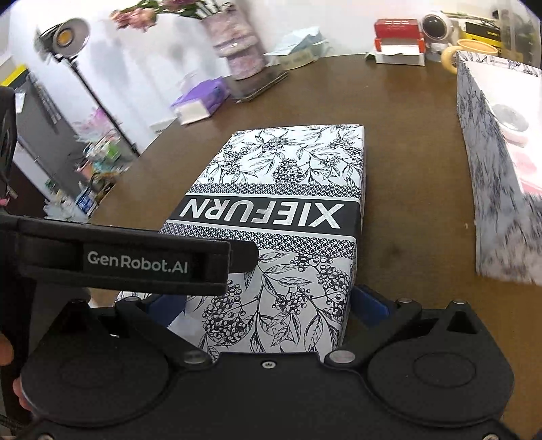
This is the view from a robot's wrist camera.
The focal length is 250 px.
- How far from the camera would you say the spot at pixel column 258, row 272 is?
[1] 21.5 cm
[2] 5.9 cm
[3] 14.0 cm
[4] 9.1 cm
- 3
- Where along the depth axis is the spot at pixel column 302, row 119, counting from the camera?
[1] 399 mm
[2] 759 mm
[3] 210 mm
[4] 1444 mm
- 1
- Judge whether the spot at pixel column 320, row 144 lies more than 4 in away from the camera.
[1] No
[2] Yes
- 2
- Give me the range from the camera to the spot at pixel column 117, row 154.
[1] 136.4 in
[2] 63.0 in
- 2
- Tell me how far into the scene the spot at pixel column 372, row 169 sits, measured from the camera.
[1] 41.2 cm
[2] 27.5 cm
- 2
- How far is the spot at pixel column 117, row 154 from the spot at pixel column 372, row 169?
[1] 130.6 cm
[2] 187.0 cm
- 2
